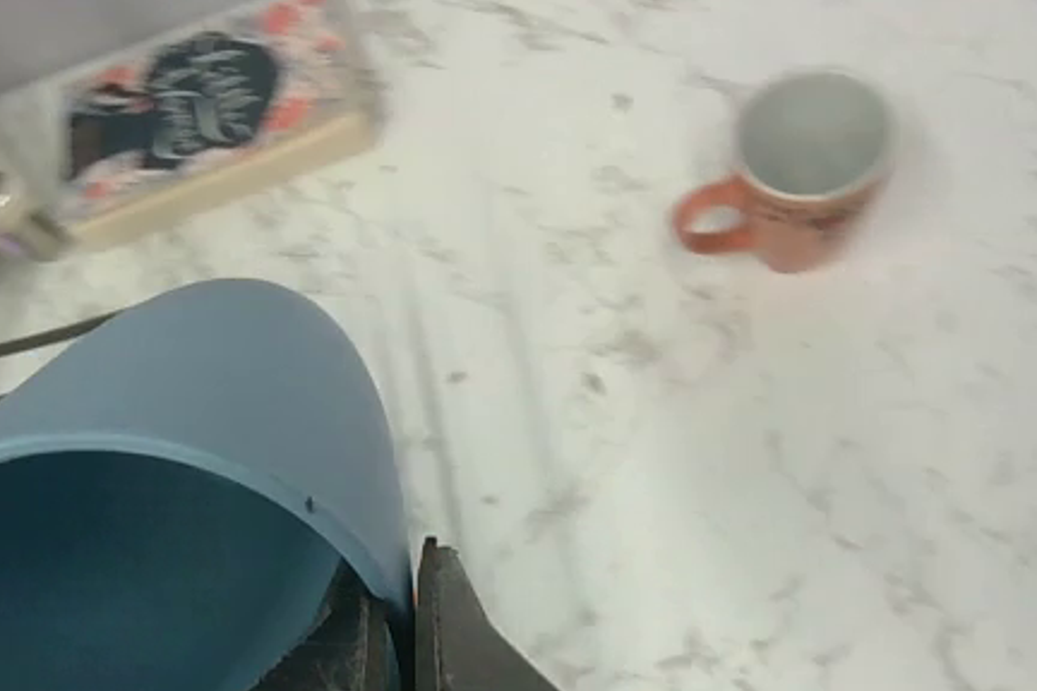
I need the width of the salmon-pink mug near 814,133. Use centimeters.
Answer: around 6.2 cm
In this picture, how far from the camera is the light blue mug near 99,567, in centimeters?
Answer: around 17.4 cm
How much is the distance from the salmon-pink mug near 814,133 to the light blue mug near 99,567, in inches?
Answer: around 14.6 in
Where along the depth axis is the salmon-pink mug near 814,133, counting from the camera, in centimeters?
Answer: around 41.3 cm
